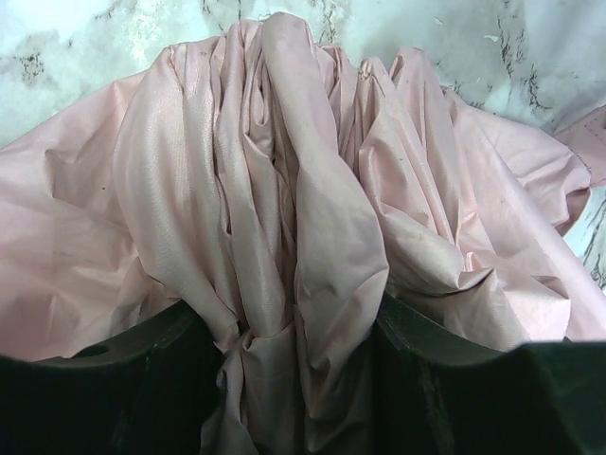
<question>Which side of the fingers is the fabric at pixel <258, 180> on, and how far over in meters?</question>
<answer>Left by 0.007m</answer>
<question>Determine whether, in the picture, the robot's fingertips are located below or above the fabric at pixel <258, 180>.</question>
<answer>Below</answer>
